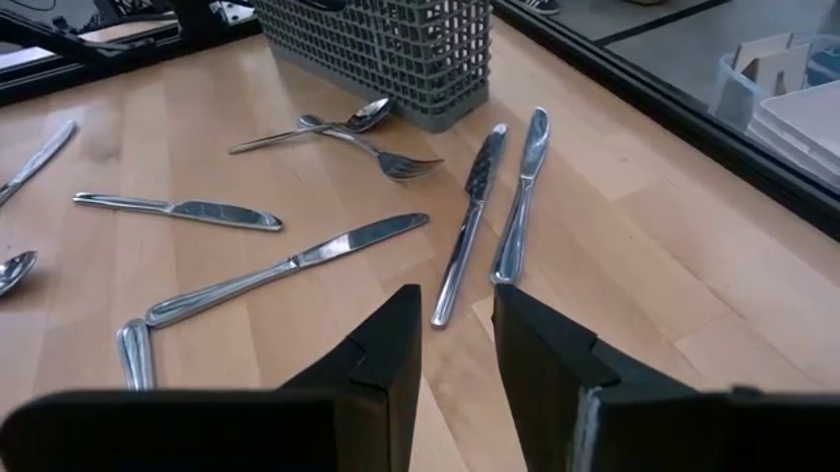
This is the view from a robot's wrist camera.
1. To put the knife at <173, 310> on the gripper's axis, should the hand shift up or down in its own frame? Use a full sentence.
To aim directly at the knife at <173, 310>, the end effector must shift, in its own frame, down.
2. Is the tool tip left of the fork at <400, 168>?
No
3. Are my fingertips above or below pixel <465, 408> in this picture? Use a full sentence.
The fingertips appear above pixel <465, 408> in the picture.
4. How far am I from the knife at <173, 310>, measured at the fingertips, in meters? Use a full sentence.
The distance from the fingertips to the knife at <173, 310> is 0.272 m.
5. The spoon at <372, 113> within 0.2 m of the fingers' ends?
No
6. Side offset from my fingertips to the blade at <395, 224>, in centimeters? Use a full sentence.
Seen from the wrist camera, the blade at <395, 224> is offset from the fingertips by 2.8 cm to the left.
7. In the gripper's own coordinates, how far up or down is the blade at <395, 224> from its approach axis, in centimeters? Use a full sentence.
For the arm to point straight at the blade at <395, 224>, its up/down shift in gripper coordinates is 5.5 cm down.
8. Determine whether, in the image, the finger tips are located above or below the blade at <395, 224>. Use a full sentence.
In the image, the finger tips are below the blade at <395, 224>.
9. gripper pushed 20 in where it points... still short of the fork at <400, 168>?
No
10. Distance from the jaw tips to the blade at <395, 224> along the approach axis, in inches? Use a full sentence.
To be level with the blade at <395, 224>, the gripper must still advance 8.7 in.
